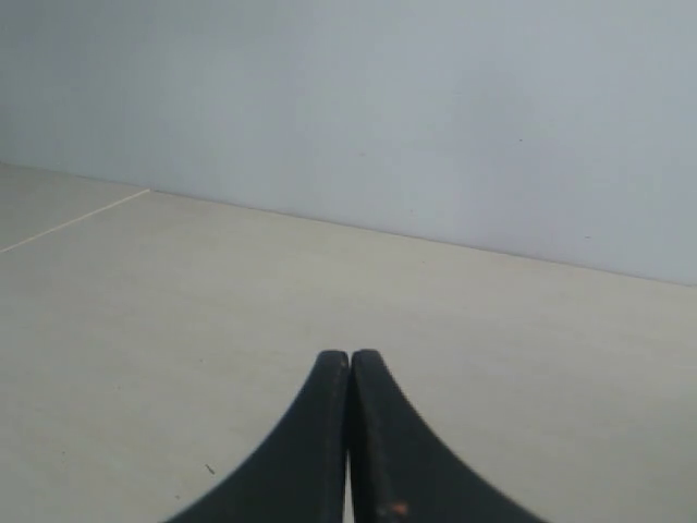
Is the distance from the camera to point (28, 142) greater than the distance to the beige table at pixel (163, 327)?
A. No B. Yes
-> B. Yes
What is the Euclidean distance between the beige table at pixel (163, 327) and point (231, 239)?
A. 12.0 cm B. 24.5 cm
-> B. 24.5 cm
Checking: how far is point (535, 317) from my camera right now?
A. 18.2 cm B. 116.7 cm C. 62.8 cm D. 33.8 cm
-> C. 62.8 cm
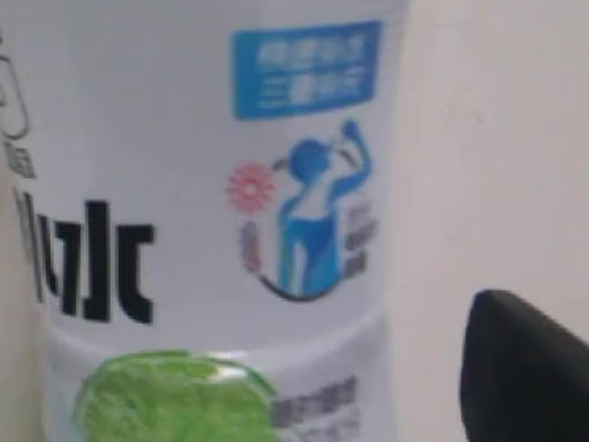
What is the Euclidean distance between the lime bottle at pixel (187, 176) and point (193, 215)? In cm, please.
-> 0.6 cm.
Checking: how far is the lime bottle at pixel (187, 176) from my camera right now?
A. 5.7 cm B. 10.1 cm
-> B. 10.1 cm
